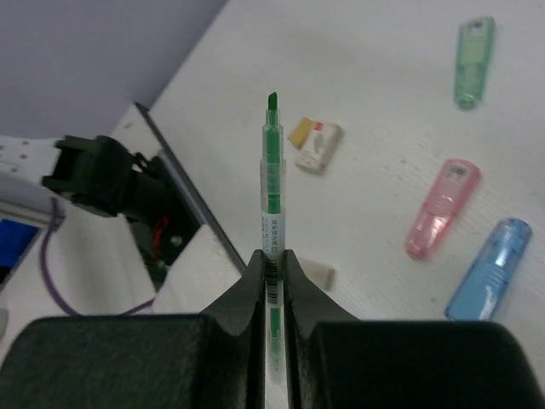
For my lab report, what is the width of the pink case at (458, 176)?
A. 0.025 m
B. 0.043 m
A. 0.025 m
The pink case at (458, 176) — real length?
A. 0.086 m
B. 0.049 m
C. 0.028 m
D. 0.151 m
A. 0.086 m
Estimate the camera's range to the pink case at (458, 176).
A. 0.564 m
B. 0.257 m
B. 0.257 m
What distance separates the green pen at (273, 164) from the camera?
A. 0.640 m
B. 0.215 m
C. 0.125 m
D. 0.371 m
C. 0.125 m
